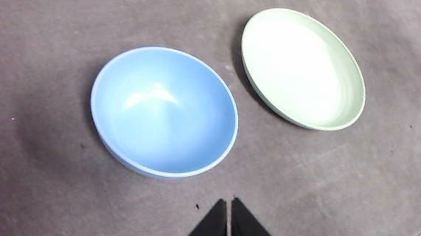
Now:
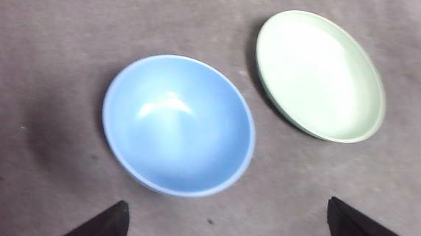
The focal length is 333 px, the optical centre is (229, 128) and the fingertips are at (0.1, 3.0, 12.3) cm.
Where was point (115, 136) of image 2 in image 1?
[103, 122]
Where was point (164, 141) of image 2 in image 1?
[152, 129]
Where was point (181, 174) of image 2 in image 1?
[169, 158]
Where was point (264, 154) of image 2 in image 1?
[250, 143]
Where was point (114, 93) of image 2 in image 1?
[102, 81]
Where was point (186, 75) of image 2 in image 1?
[172, 67]
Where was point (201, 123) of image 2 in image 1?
[188, 113]
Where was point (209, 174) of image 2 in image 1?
[195, 159]
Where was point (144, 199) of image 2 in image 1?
[132, 186]
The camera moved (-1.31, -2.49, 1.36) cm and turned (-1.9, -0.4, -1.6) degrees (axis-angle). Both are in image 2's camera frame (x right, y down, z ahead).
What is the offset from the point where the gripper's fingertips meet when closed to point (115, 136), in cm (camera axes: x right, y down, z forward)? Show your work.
In image 1: (103, 122)
Lens distortion: small
Corrected for the turn = (103, 122) rotated by (1.9, 0.4, 1.6) degrees = (106, 107)
Shift in y = 107 − 136 = -29 px
Pixels from centre = 107 − 128 = -21 px
Depth = (focal length × move down − pixels from centre × move ahead) / shift = (333 × (-2.49) − (-21) × 1.36) / (-29) = (-829.17 − (-28.56)) / (-29) = -800.61 / (-29) = 27.6 cm
Right of the camera = (x − centre x) × depth / focal length = (115 − 229) × 27.6 / 333 = -9.4 cm
Down from the camera = (y − centre y) × depth / focal length = (136 − 128) × 27.6 / 333 = 0.7 cm
From the fingertips = (right, down, depth) − fingertips = (-9.4, 0.7, 27.6) − (0.1, 3.0, 12.3) = (-9.5, -2.3, 15.3) cm
Is that point where the fingertips would close? no
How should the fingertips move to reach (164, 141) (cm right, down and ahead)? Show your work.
In image 1: (152, 129)
Lens distortion: small
Corrected for the turn = (152, 129) rotated by (1.9, 0.4, 1.6) degrees = (155, 116)
Shift in y = 116 − 141 = -25 px
Pixels from centre = 116 − 128 = -12 px
Depth = (focal length × move down − pixels from centre × move ahead) / shift = (333 × (-2.49) − (-12) × 1.36) / (-25) = (-829.17 − (-16.32)) / (-25) = -812.85 / (-25) = 32.5 cm
Right of the camera = (x − centre x) × depth / focal length = (164 − 229) × 32.5 / 333 = -6.3 cm
Down from the camera = (y − centre y) × depth / focal length = (141 − 128) × 32.5 / 333 = 1.3 cm
From the fingertips = (right, down, depth) − fingertips = (-6.3, 1.3, 32.5) − (0.1, 3.0, 12.3) = (-6.4, -1.7, 20.2) cm
Is that point where the fingertips would close? no
